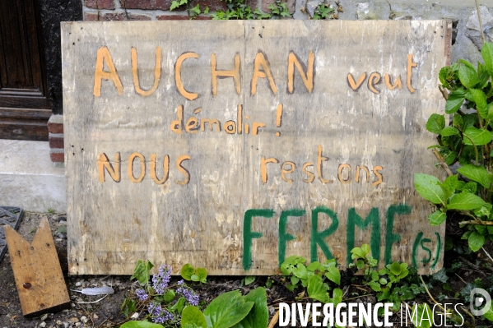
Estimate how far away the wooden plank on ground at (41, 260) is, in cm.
211.7
